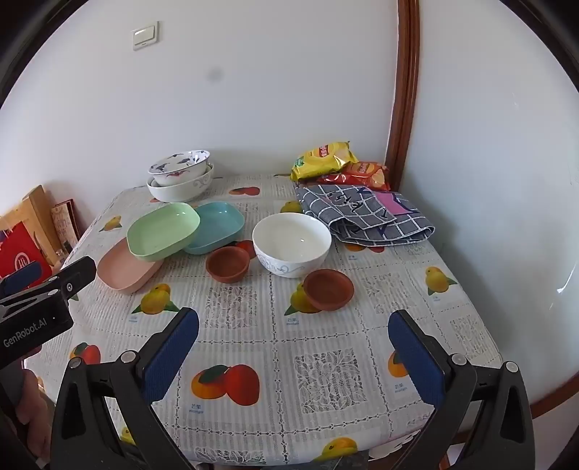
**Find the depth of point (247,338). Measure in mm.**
It's 269 mm away.

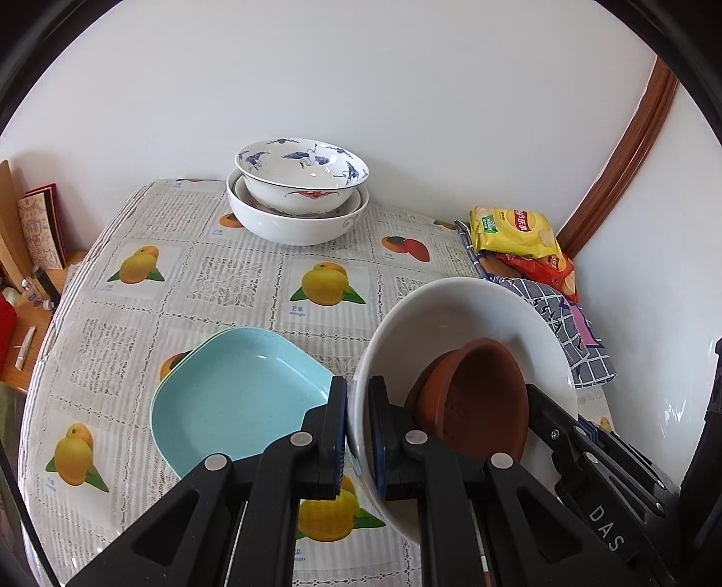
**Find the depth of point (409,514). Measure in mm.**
It's 81 mm away.

